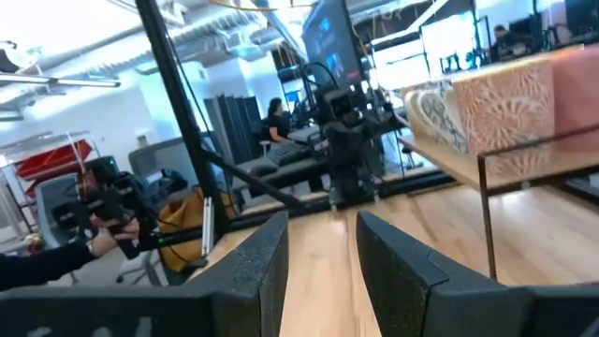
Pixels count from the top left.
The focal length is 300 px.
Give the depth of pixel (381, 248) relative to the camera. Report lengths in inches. I'd estimate 3.2 inches.
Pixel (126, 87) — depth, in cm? I'd say 469.1 centimetres.
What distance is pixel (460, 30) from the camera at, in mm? Maybe 3969 millimetres.
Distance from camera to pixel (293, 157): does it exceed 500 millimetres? Yep
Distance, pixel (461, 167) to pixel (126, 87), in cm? About 534.1 centimetres apart.
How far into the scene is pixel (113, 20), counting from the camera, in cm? 390.9 centimetres from the camera.
